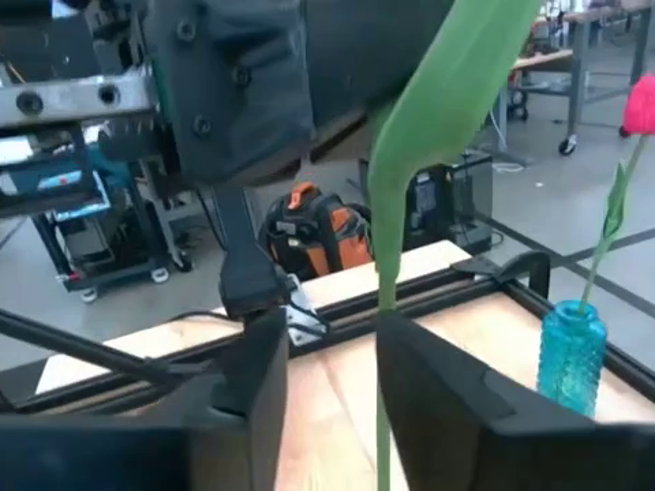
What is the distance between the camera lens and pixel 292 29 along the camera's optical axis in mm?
107

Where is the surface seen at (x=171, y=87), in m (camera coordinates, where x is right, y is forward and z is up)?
(-0.042, 0.115, 0.042)

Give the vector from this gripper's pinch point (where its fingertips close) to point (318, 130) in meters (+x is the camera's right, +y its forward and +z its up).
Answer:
(-0.004, 0.002, 0.048)

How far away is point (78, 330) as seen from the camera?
224.9 centimetres

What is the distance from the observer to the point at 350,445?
487 millimetres

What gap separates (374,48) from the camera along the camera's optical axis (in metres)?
0.097

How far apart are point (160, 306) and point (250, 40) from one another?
244.9 cm

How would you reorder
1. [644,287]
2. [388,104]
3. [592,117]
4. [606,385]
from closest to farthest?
1. [388,104]
2. [606,385]
3. [644,287]
4. [592,117]

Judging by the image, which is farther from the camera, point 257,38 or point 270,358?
point 257,38

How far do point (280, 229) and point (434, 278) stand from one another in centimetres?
129.3

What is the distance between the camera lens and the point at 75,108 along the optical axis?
0.113 meters

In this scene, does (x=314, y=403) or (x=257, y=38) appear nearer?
(x=257, y=38)

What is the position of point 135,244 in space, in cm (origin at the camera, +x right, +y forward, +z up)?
(-122.4, 271.7, 0.4)

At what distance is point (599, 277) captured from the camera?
210.7 cm

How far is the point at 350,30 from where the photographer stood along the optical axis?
98 millimetres

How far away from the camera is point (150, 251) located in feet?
8.749

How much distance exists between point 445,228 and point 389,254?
92.48 inches

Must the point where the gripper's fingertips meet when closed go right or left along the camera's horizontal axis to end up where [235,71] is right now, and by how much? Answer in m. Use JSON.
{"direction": "left", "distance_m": 0.027}

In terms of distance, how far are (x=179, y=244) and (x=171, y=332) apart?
7.234 ft

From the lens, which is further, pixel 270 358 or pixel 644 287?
pixel 644 287

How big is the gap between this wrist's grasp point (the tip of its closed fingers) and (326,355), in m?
0.532

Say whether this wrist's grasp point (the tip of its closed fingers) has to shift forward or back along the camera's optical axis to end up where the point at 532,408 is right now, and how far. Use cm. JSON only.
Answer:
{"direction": "back", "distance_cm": 4.7}

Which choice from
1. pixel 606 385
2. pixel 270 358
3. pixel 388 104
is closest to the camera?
pixel 270 358

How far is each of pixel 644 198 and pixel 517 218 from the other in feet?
2.359

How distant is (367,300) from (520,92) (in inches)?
175.36

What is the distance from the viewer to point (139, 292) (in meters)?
2.532

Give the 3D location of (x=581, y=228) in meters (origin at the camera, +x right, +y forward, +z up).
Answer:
(1.387, 2.531, 0.093)
